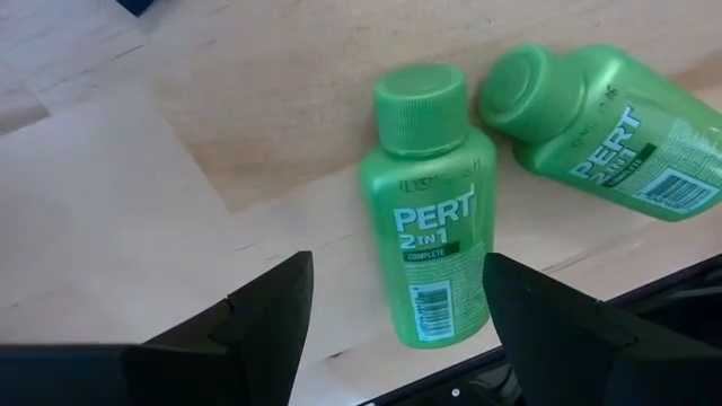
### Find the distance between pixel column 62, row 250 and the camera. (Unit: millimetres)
123

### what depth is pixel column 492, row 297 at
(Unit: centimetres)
9.5

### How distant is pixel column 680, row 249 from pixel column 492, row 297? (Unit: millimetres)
208

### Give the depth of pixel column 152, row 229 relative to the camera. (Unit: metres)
0.126

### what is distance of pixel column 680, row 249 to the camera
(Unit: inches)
8.8

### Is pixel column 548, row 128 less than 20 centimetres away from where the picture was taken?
yep

